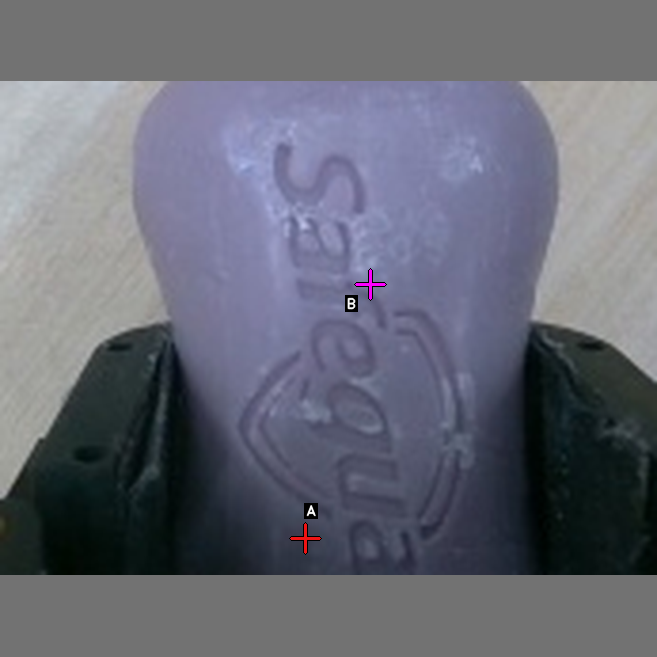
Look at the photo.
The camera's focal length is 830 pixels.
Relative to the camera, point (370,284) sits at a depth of 3.1 in.
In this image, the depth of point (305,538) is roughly 3.1 in.
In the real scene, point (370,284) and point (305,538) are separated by 1.0 in, point to point.
